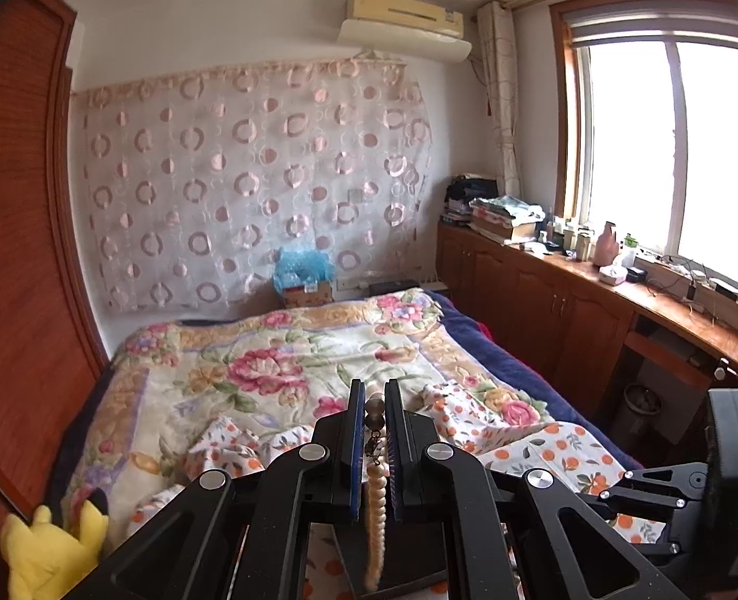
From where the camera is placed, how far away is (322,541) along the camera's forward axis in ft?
0.93

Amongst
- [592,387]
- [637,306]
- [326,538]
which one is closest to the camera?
[326,538]

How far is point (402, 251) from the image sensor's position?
221.5 centimetres

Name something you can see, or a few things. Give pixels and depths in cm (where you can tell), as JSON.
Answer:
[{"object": "white pearl necklace", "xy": [375, 519]}, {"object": "box", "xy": [401, 566], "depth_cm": 23.6}]

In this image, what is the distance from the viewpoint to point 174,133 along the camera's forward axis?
4.752 ft

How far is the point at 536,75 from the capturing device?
1.51 meters

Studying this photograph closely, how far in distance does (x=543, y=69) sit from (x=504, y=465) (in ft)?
7.28

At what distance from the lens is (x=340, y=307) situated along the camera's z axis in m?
1.42

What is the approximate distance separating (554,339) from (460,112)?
5.528ft

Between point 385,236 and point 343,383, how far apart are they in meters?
1.36

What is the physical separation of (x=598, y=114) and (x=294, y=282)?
219.2 cm

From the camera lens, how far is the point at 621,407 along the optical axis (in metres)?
1.15

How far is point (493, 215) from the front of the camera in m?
1.71

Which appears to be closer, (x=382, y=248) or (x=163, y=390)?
(x=163, y=390)

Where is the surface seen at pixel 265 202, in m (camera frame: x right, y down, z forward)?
(-0.632, -0.595, 1.833)

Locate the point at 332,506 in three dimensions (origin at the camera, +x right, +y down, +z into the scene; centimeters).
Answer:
(-0.8, 4.6, 6.1)

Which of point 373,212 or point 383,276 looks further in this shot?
point 383,276

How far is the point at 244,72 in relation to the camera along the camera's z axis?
4.780 feet
